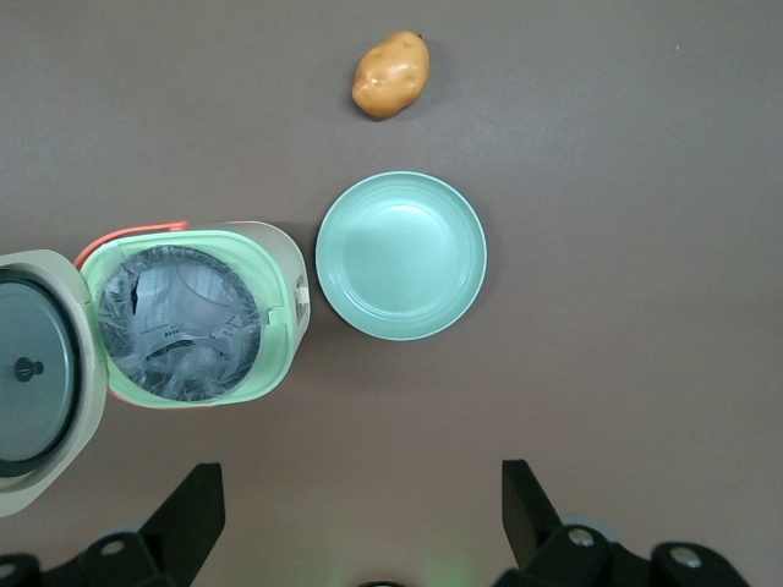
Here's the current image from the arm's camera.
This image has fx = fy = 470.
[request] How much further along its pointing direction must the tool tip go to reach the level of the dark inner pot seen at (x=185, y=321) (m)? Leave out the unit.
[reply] 0.247
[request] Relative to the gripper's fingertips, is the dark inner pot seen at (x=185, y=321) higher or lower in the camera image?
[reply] higher
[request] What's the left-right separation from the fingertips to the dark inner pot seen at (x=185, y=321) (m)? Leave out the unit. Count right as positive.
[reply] -0.172
